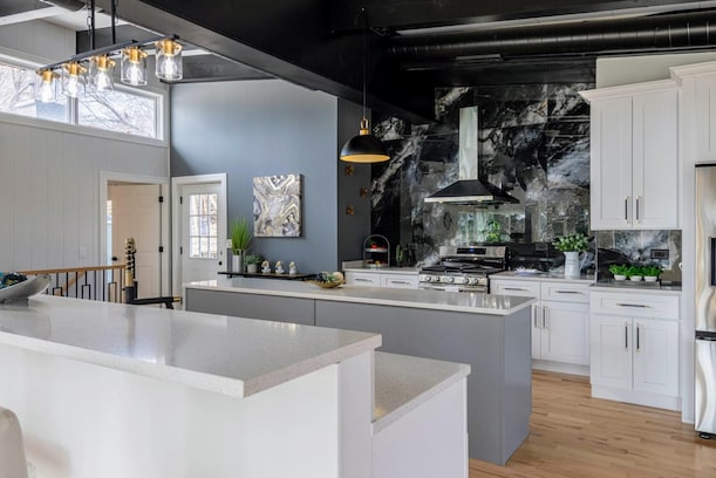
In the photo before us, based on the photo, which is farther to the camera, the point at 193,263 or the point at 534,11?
the point at 193,263

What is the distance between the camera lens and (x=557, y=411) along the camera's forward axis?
3974 mm

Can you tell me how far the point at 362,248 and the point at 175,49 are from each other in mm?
4377

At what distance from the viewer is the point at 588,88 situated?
211 inches

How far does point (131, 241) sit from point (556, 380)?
12.3 feet

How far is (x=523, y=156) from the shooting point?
5.77 m

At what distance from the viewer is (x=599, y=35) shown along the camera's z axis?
4.12m

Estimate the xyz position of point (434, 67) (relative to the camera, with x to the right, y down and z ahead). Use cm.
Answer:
(70, -159, 497)

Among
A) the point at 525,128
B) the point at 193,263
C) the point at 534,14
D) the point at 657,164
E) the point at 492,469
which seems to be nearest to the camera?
the point at 492,469

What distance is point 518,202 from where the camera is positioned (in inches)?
229

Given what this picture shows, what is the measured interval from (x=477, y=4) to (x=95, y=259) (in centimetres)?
517

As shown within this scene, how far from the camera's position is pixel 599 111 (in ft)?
14.9

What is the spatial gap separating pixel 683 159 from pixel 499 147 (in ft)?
7.65

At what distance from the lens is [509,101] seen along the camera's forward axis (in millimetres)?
5808

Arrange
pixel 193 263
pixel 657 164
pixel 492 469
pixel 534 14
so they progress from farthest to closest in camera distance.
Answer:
pixel 193 263
pixel 657 164
pixel 534 14
pixel 492 469

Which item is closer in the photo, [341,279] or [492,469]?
[492,469]

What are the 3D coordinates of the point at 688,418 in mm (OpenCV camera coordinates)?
(2291, 1247, 3730)

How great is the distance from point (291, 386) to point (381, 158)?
9.91 ft

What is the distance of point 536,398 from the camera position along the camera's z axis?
168 inches

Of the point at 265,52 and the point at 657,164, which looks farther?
the point at 657,164

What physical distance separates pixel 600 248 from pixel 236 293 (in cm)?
339

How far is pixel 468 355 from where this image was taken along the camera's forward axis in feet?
10.2

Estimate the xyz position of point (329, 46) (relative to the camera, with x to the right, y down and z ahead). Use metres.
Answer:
(-0.21, -1.46, 4.06)
